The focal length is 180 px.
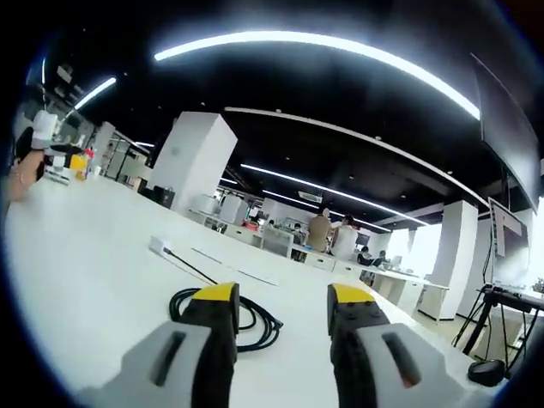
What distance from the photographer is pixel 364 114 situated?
7.502 feet

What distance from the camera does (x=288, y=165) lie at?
4.579 meters

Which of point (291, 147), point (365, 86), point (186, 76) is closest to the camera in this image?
point (365, 86)

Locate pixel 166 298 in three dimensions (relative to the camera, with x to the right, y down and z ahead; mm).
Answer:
(-156, 136, 206)

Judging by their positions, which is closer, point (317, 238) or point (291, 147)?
point (317, 238)

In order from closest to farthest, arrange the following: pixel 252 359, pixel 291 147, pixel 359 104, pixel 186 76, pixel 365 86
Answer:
pixel 252 359 < pixel 365 86 < pixel 359 104 < pixel 186 76 < pixel 291 147

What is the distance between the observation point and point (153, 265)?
0.942ft

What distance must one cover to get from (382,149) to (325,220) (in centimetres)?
174.4

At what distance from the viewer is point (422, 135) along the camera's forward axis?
1.994m

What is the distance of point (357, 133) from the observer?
248.5 centimetres

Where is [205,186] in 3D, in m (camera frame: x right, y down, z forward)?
(-1.323, -0.342, 3.433)

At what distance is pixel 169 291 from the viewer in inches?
9.02

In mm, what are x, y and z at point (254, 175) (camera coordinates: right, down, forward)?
(-484, -777, 4936)

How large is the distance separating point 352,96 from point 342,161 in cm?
171.8

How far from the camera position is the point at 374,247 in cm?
487.8

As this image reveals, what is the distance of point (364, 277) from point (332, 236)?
112.2 centimetres

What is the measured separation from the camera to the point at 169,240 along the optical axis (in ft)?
1.686

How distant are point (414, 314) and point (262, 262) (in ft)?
12.763

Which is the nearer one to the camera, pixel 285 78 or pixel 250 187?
pixel 285 78

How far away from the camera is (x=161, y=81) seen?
2.552 meters

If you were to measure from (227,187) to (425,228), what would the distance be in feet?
21.276

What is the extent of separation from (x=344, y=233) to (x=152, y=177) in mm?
3960
